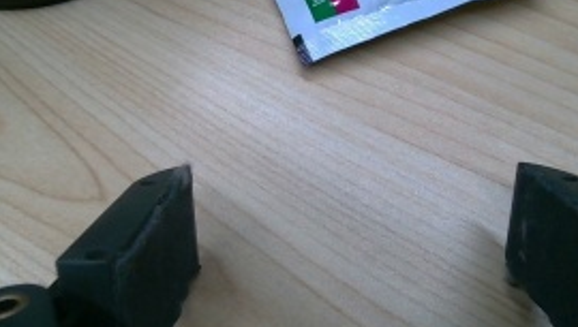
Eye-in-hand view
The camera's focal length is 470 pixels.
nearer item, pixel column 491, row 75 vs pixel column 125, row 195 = Pixel column 125, row 195.
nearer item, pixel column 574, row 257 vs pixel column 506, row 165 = Pixel column 574, row 257.
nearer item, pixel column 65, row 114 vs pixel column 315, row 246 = Pixel column 315, row 246.
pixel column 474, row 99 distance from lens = 0.125 m.
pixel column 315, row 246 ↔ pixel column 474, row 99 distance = 0.061 m.
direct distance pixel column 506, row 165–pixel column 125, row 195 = 0.090 m.
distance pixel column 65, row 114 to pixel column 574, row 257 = 0.123 m.
